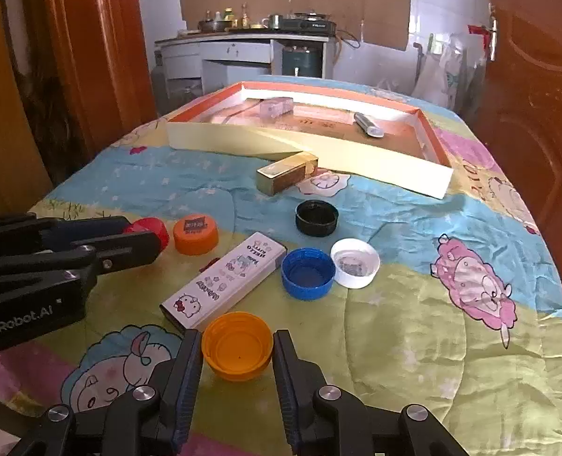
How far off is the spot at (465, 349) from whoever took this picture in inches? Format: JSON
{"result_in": 5.2}

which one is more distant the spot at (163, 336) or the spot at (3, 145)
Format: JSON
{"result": "spot at (3, 145)"}

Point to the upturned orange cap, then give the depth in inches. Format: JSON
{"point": [237, 345], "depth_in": 4.4}

